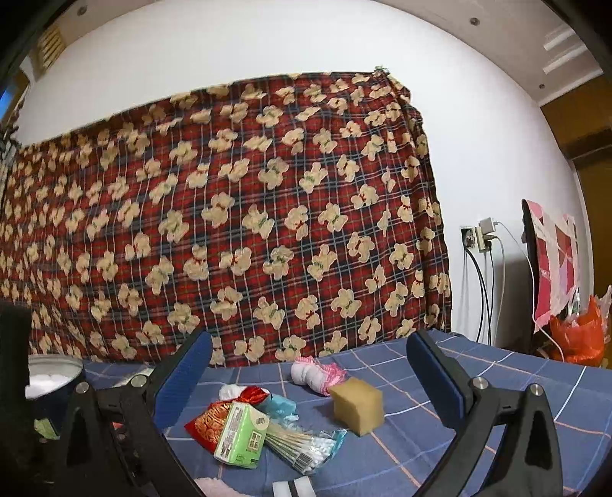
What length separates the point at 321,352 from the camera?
555 mm

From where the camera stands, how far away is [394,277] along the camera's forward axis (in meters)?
0.602

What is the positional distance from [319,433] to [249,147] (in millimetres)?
592

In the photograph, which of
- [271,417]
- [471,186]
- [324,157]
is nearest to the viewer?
[271,417]

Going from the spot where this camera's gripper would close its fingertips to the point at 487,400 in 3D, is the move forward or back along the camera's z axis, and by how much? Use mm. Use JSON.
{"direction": "back", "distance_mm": 81}

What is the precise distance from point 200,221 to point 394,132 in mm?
628

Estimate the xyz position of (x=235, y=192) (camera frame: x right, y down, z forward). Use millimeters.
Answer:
(-166, -161, 500)

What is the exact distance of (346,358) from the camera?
20.26 inches

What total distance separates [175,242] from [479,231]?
0.955m

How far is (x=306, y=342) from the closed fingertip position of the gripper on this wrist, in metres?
0.448

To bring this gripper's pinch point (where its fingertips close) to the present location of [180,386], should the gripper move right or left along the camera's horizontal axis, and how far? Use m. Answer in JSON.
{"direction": "left", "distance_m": 0.050}

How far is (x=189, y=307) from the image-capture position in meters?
0.476

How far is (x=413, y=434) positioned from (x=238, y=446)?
19.9cm

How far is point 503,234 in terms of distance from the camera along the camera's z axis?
2.309 ft

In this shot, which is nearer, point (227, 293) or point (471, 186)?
point (227, 293)

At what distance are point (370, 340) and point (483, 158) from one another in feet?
2.899

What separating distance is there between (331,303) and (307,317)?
0.066 m

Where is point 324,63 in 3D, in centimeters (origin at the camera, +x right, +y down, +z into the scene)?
(5.6, -73.4, 63.0)

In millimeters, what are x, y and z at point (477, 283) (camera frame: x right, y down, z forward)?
(593, 71, 670)

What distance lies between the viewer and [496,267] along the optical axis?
0.682 meters

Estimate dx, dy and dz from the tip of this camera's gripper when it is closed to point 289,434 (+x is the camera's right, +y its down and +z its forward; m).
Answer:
(-0.023, 0.156, 0.084)

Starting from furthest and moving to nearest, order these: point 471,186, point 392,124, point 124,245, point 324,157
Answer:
point 471,186 > point 392,124 > point 324,157 > point 124,245

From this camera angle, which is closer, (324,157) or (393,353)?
(393,353)

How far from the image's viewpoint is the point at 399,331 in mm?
597

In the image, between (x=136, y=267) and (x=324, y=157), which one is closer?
(x=136, y=267)

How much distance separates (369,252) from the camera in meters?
0.581

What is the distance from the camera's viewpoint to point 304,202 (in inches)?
21.89
